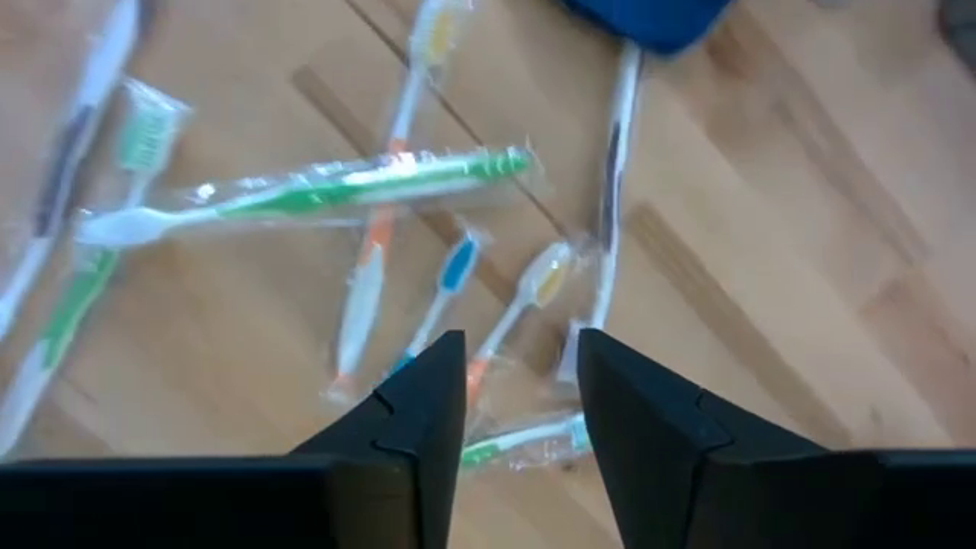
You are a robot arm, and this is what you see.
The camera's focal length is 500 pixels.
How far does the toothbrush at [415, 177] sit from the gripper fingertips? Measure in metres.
0.129

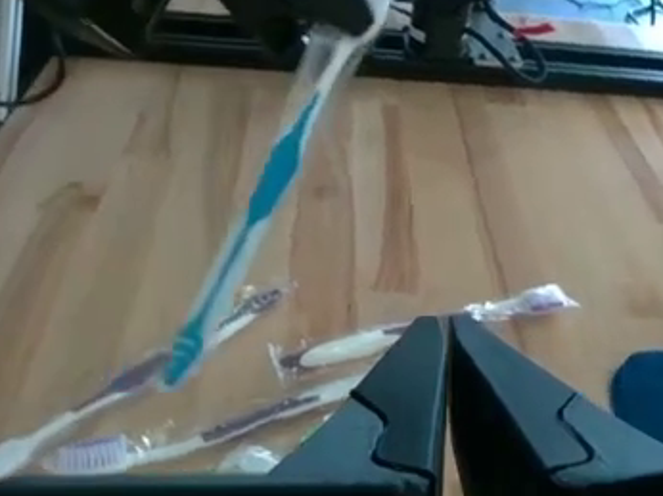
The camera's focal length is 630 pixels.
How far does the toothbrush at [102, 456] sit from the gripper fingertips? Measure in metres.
0.254

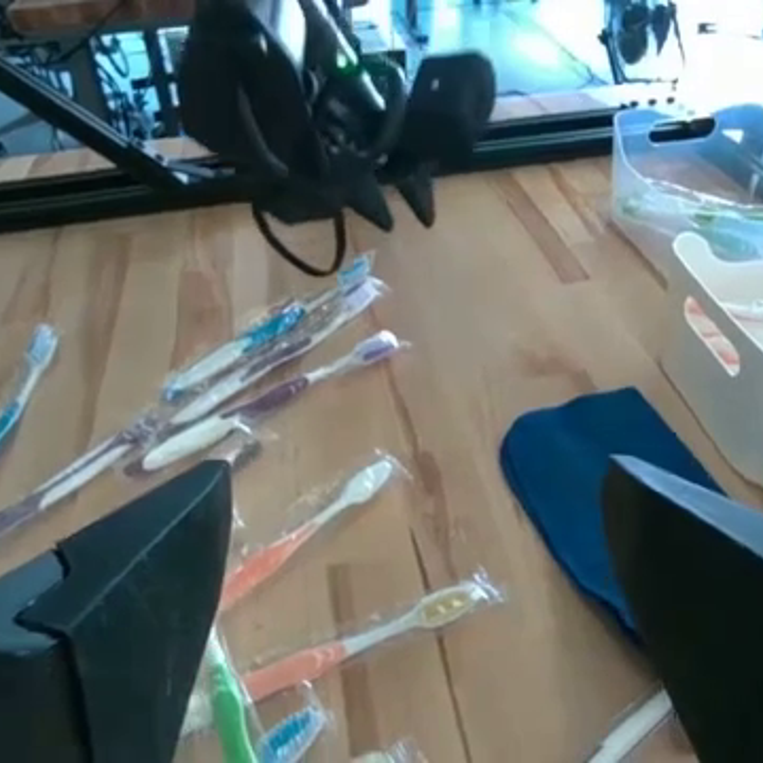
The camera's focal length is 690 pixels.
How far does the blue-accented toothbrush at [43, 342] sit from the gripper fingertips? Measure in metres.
0.439

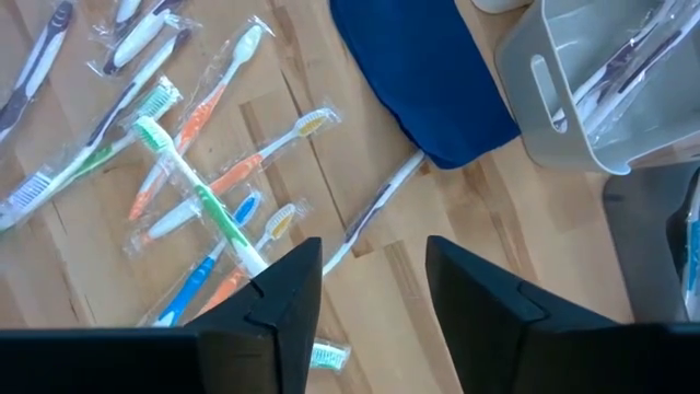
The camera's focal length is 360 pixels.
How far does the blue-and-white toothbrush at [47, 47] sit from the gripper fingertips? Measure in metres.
0.331

